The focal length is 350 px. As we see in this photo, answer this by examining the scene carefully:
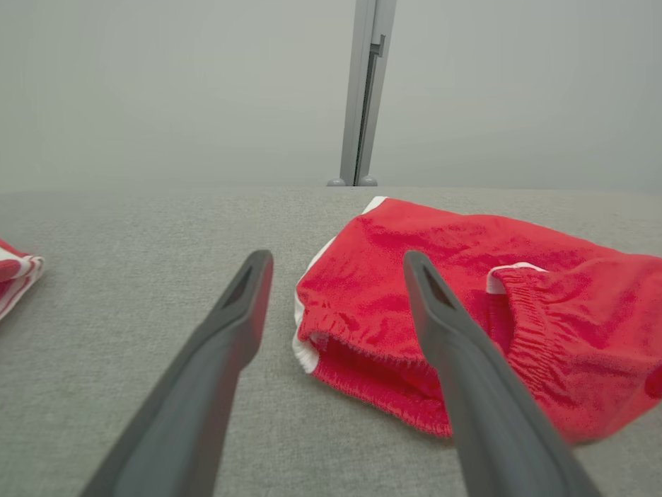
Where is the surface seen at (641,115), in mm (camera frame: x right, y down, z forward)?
(668, -285, 680)

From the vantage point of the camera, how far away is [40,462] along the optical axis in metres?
0.16

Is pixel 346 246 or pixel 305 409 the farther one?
pixel 346 246

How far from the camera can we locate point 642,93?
65.2 cm

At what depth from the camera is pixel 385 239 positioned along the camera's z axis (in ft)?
0.83

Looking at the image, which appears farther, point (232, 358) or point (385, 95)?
point (385, 95)

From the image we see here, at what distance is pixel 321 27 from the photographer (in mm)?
546

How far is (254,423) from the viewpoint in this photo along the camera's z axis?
6.76 inches

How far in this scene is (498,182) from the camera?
2.477 ft

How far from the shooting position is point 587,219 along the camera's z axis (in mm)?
358

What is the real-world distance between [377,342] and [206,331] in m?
0.13

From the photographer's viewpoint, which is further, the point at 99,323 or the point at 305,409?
the point at 99,323

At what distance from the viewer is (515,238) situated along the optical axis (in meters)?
0.25

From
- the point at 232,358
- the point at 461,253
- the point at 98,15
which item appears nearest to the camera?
the point at 232,358

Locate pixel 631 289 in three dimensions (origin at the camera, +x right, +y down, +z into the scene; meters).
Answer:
(0.171, 0.023, 0.185)

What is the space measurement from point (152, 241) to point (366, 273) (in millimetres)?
179

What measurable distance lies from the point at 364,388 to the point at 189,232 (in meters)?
0.21

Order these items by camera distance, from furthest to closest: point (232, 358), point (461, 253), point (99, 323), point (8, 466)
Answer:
point (461, 253)
point (99, 323)
point (8, 466)
point (232, 358)

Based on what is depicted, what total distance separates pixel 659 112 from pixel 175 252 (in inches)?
38.07

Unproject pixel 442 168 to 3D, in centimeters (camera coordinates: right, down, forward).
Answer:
(24.0, -17.1, 72.8)

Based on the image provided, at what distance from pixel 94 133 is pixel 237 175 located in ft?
0.82

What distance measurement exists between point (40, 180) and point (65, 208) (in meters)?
0.44

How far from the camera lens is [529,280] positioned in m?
0.20
